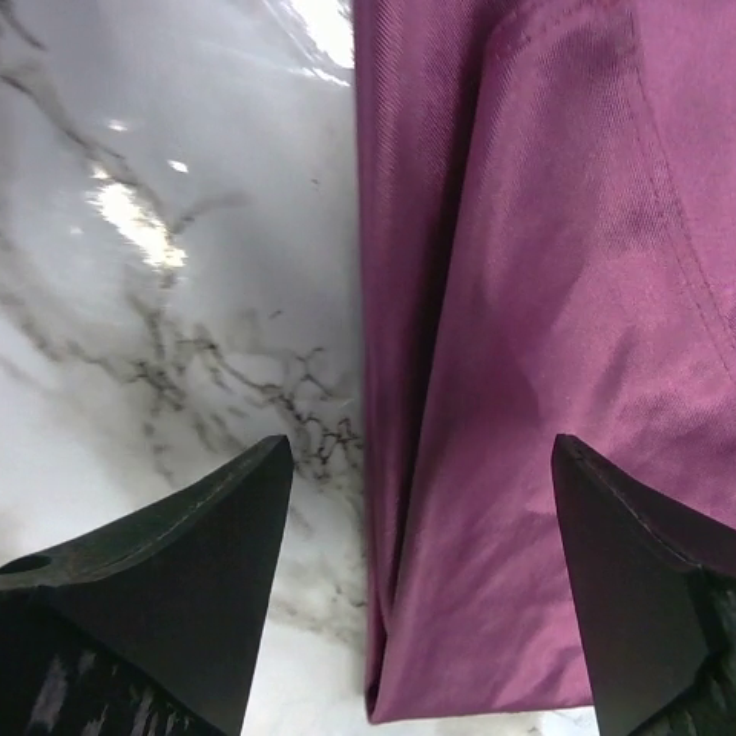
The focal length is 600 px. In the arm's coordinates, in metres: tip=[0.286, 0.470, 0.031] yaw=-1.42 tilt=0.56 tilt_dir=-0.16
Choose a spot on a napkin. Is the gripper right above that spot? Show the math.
Napkin: pixel (594, 276)
Going straight down, the gripper lands at: (417, 443)
Gap right in the picture ≈ 0.048 m
Gap up in the picture ≈ 0.040 m
Picture right, in the arm's axes = (cos(yaw), sin(yaw)) = (cos(-1.42), sin(-1.42)) = (0.150, -0.989)
Picture up, in the arm's axes = (-sin(yaw), cos(yaw)) = (0.989, 0.150)
Move = gap right × picture right + gap up × picture up = 0.048 × (0.150, -0.989) + 0.040 × (0.989, 0.150) = (0.047, -0.041) m
Goal = tip + move = (0.286, 0.470) + (0.047, -0.041) = (0.333, 0.429) m
Length of the move = √(0.047² + (-0.041)²) = 0.062 m
Lined up (within 0.02 m)? 0.062 ≥ 0.02, so no
